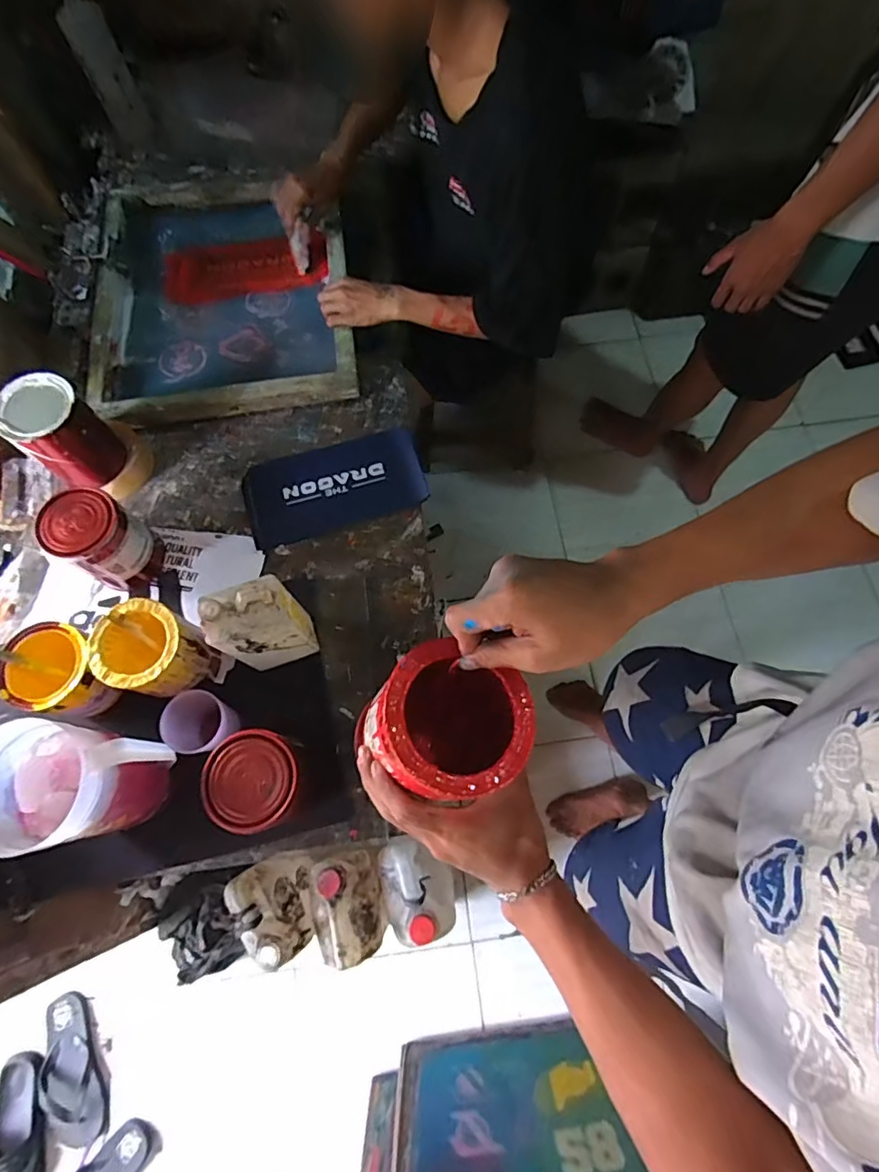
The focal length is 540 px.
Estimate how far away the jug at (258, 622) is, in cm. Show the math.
Opposite edges: (206, 643), (305, 610)
Real span ≈ 13.6 cm
Span in the image = √((305 − 206)² + (643 − 610)²) = 104 px
Distance from the camera = focal length × real span ÷ span in the image = 540 × 13.6 ÷ 104 = 70.6 cm
